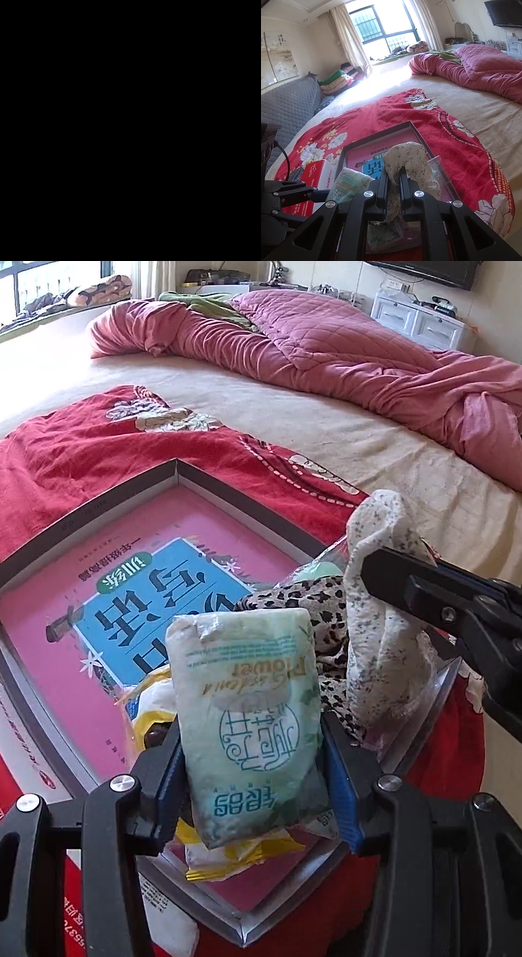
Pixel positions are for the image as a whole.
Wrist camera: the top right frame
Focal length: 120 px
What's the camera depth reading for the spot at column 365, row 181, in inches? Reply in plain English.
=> 5.3 inches from the camera.
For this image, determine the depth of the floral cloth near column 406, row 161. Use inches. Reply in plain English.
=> It's roughly 4.4 inches from the lens.
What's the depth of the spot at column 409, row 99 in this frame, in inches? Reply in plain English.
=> Roughly 22.7 inches from the viewpoint.
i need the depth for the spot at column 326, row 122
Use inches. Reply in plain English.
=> Estimated at 27.6 inches.
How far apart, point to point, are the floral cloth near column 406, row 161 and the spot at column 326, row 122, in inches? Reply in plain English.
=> roughly 28.7 inches
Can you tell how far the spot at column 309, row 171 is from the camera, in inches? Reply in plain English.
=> About 8.9 inches from the camera.
